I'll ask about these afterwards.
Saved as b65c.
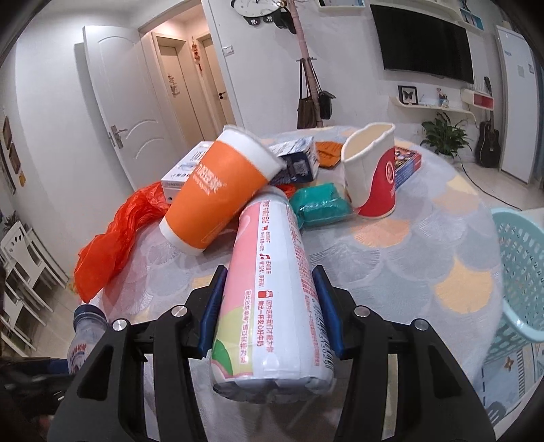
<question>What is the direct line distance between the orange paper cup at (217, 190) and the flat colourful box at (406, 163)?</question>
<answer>208mm</answer>
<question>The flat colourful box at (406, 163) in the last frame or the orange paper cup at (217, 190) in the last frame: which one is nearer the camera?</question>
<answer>The orange paper cup</answer>
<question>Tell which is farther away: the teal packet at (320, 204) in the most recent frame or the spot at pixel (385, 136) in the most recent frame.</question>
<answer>The teal packet at (320, 204) in the most recent frame</answer>
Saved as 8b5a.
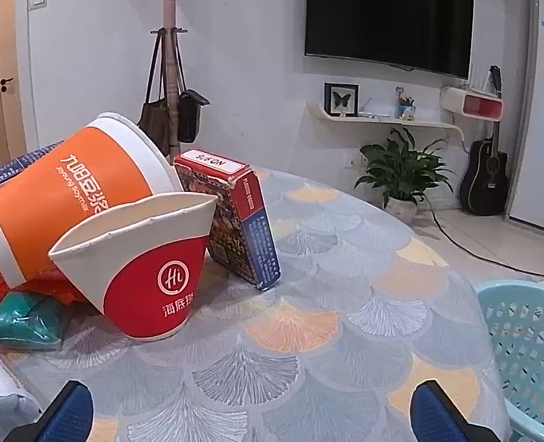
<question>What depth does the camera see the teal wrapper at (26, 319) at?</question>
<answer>170mm</answer>
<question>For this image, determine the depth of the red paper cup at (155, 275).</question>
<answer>177mm</answer>
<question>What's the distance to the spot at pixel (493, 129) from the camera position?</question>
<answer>2275mm</answer>
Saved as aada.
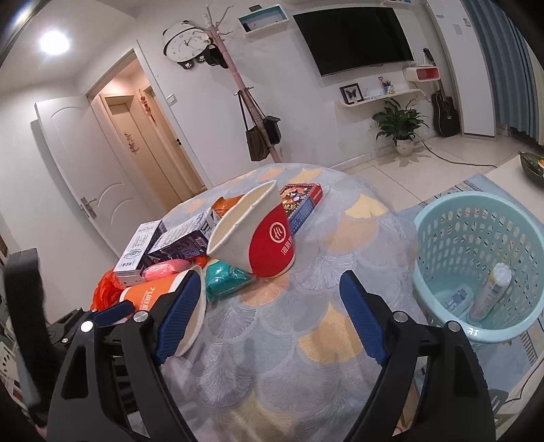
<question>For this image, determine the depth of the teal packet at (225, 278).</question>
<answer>202mm</answer>
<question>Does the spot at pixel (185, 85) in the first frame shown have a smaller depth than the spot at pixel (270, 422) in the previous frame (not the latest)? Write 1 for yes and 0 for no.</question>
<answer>0</answer>
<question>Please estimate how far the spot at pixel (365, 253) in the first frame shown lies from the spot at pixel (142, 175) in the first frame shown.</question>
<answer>1821mm</answer>
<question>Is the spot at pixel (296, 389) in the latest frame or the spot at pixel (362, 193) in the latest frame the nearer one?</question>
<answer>The spot at pixel (296, 389) in the latest frame</answer>
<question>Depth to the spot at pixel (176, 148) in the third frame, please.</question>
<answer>2965mm</answer>
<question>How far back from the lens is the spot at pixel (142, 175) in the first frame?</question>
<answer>1494mm</answer>
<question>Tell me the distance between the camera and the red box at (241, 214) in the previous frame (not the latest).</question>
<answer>196mm</answer>
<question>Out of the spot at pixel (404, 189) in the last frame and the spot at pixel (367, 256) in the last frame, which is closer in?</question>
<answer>The spot at pixel (367, 256) in the last frame</answer>
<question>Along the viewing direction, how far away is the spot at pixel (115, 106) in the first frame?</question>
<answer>1107mm</answer>
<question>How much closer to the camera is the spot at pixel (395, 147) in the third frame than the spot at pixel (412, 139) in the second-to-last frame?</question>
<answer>320mm</answer>
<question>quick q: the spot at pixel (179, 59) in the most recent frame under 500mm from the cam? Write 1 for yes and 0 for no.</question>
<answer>0</answer>
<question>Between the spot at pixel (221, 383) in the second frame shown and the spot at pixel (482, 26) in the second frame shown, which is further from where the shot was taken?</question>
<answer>The spot at pixel (482, 26) in the second frame shown</answer>
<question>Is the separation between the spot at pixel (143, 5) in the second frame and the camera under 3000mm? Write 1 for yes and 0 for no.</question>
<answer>1</answer>
